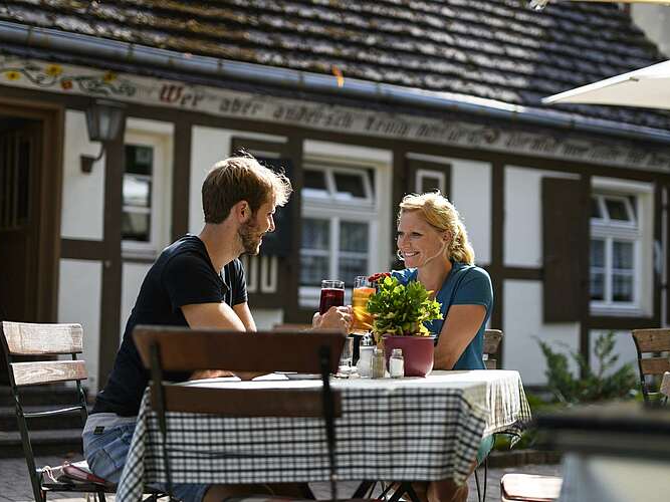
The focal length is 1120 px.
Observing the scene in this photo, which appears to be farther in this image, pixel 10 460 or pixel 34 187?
pixel 34 187

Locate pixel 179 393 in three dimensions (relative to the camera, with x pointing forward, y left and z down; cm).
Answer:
(302, 42, 38)

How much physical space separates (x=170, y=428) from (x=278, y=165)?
7.21 metres

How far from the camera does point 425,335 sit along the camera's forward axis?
149 inches

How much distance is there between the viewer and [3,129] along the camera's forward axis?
9861 mm

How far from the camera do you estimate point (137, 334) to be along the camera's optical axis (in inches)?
115

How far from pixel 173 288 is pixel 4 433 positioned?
16.8 ft

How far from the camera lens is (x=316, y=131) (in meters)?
10.4

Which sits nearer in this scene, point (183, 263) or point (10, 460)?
point (183, 263)

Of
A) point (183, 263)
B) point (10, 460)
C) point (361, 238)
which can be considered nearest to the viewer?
point (183, 263)

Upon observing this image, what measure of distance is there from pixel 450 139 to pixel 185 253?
7823mm

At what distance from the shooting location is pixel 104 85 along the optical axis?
30.0 feet

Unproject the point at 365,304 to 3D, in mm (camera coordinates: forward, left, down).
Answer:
(3985, -107, 191)

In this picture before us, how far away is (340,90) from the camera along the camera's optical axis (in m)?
10.0

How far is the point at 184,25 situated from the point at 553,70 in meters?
4.42

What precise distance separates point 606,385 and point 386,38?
158 inches

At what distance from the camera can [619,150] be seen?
491 inches

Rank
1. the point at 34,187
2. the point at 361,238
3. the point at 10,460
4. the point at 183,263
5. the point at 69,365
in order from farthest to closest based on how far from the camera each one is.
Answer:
the point at 361,238, the point at 34,187, the point at 10,460, the point at 69,365, the point at 183,263

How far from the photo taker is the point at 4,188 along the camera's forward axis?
983 cm

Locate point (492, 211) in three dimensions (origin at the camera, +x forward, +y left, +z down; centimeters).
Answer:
(1164, -164, -41)

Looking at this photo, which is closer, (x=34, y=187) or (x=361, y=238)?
(x=34, y=187)

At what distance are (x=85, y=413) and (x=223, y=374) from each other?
72 centimetres

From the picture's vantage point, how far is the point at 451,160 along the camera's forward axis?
1134 centimetres
